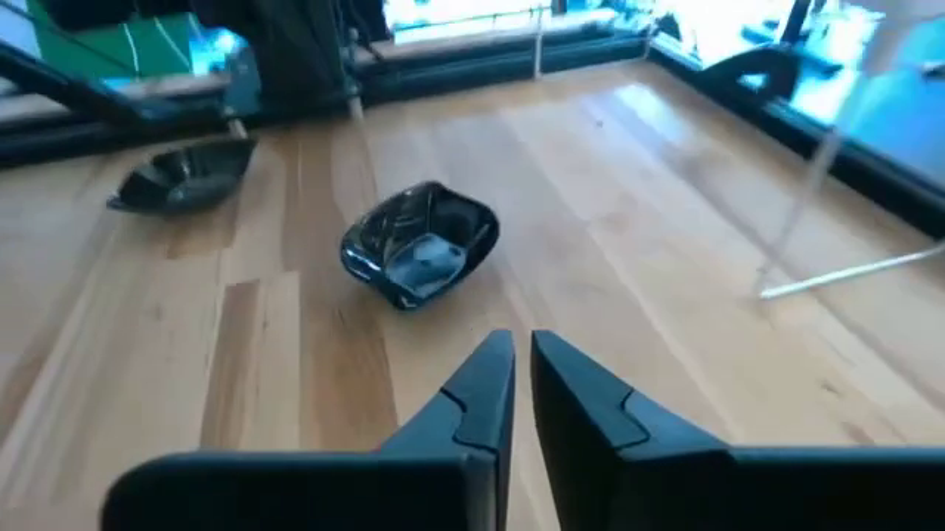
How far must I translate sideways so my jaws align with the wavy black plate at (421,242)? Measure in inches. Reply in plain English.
The horizontal offset in the image from the tool tip to the wavy black plate at (421,242) is 2 inches to the left.

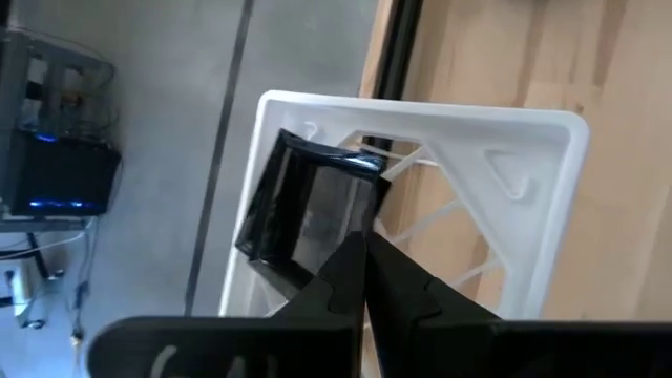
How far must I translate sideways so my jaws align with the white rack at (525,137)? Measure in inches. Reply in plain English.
The horizontal offset in the image from the tool tip to the white rack at (525,137) is 2 inches to the right.

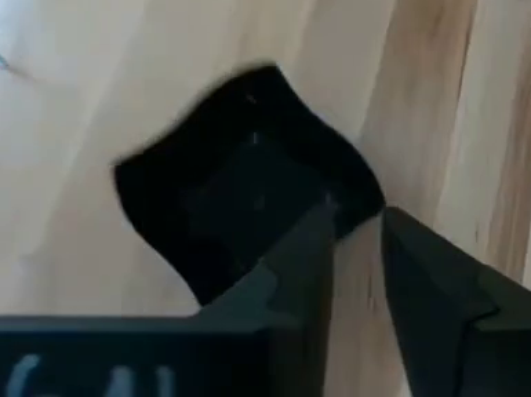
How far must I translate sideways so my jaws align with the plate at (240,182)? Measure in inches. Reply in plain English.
The horizontal offset in the image from the tool tip to the plate at (240,182) is 2 inches to the left.

